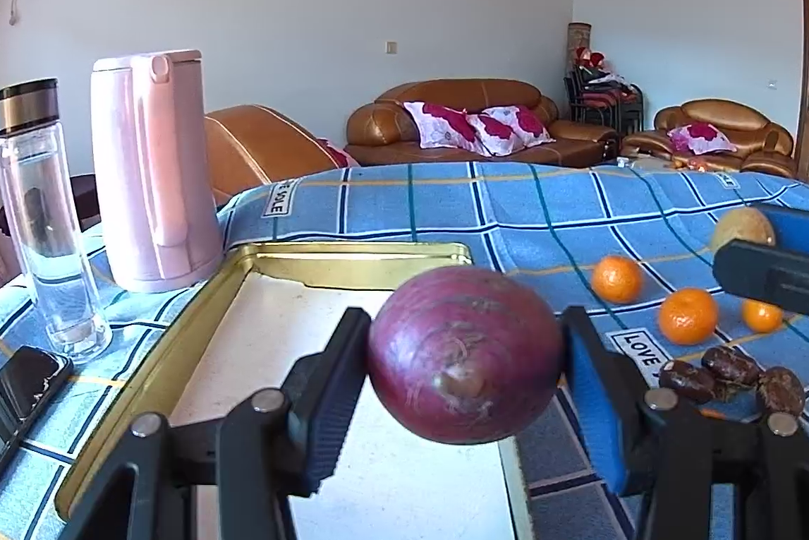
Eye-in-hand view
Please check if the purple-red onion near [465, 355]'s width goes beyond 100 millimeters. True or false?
false
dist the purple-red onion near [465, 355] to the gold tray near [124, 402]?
197 millimeters
